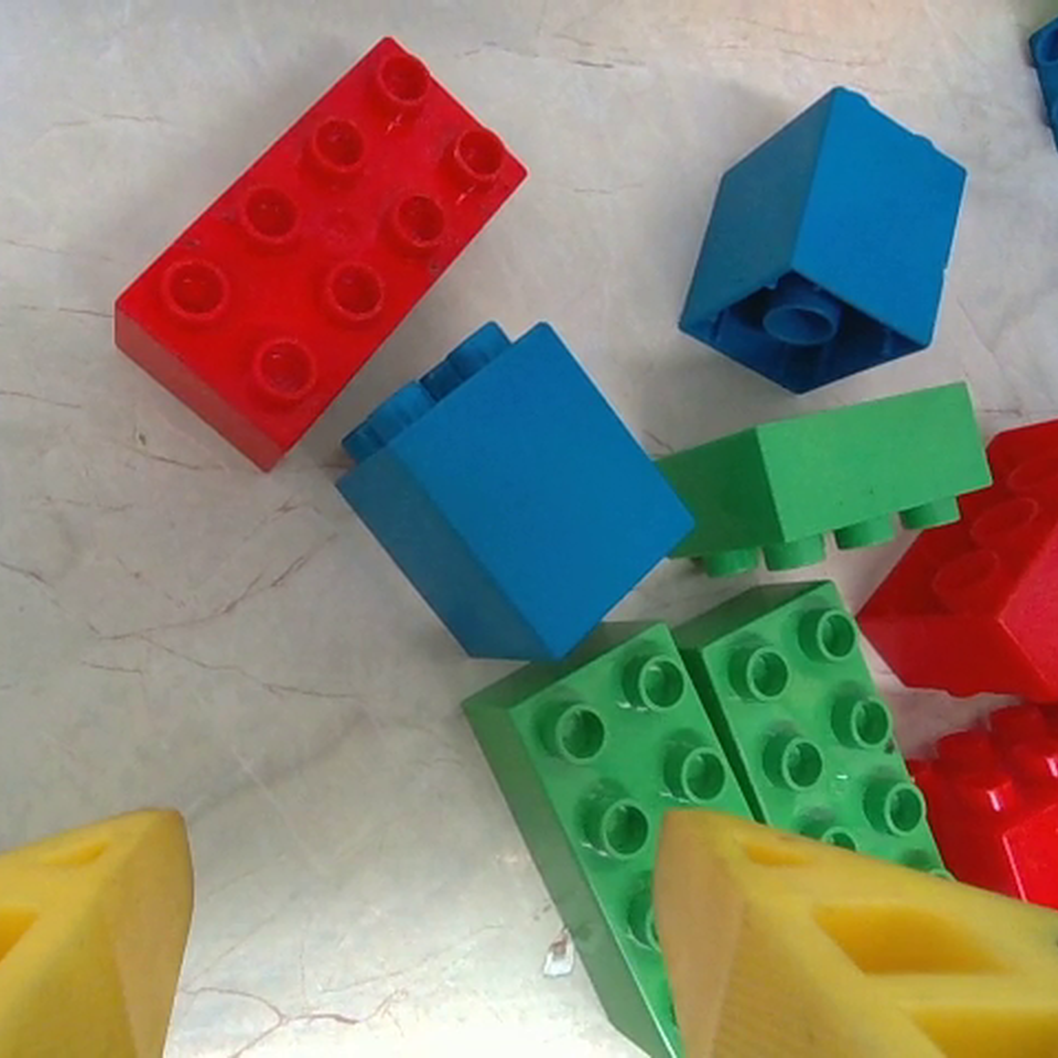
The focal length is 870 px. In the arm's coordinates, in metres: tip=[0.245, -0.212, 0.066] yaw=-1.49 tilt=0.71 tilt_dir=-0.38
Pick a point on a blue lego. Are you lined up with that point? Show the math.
Blue lego: at (501, 479)
Going straight down, the gripper lands at: (312, 802)
Offset right in the picture: about 0.018 m
Offset up in the picture: about 0.047 m
Picture right, in the arm's axes = (cos(yaw), sin(yaw)) = (cos(-1.49), sin(-1.49)) = (0.081, -0.997)
Picture up, in the arm's axes = (-sin(yaw), cos(yaw)) = (0.997, 0.081)
Move = offset right * picture right + offset up * picture up = 0.018 * (0.081, -0.997) + 0.047 * (0.997, 0.081) = (0.048, -0.014) m
Goal = tip + move = (0.245, -0.212) + (0.048, -0.014) = (0.293, -0.226) m
Length of the move = sqrt(0.048^2 + (-0.014)^2) = 0.050 m
Lined up (within 0.02 m)? 0.050 >= 0.02, so no
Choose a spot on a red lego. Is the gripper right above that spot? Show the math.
Red lego: at (256, 318)
Going straight down, the gripper lands at: (312, 802)
Offset right in the picture: about -0.015 m
Offset up in the picture: about 0.070 m
Picture right, in the arm's axes = (cos(yaw), sin(yaw)) = (cos(-1.49), sin(-1.49)) = (0.081, -0.997)
Picture up, in the arm's axes = (-sin(yaw), cos(yaw)) = (0.997, 0.081)
Move = offset right * picture right + offset up * picture up = -0.015 * (0.081, -0.997) + 0.070 * (0.997, 0.081) = (0.069, 0.021) m
Goal = tip + move = (0.245, -0.212) + (0.069, 0.021) = (0.314, -0.191) m
Length of the move = sqrt(0.069^2 + 0.021^2) = 0.072 m
Lined up (within 0.02 m)? 0.072 >= 0.02, so no
